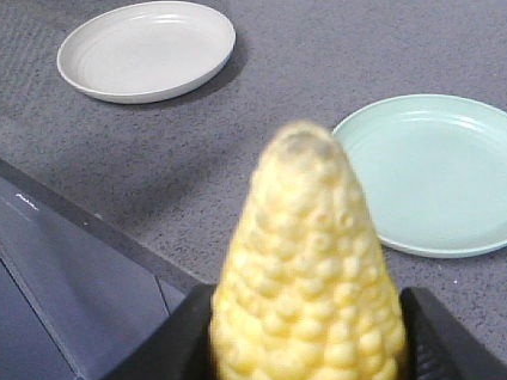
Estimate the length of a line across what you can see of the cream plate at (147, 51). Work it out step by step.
Actual size: about 19.8 cm
Opposite edges: (59, 68), (234, 36)
Size in the image = sqrt((234 - 59)^2 + (68 - 36)^2) = 178 px
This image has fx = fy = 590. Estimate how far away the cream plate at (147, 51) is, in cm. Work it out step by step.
Depth = focal length * actual size / size in the image = 590 * 19.8 / 178 = 65.6 cm
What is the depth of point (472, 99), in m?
0.619
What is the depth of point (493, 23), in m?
0.726
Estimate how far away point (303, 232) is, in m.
0.091
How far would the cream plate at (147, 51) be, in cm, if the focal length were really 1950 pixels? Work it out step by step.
Depth = focal length * actual size / size in the image = 1950 * 19.8 / 178 = 216.9 cm
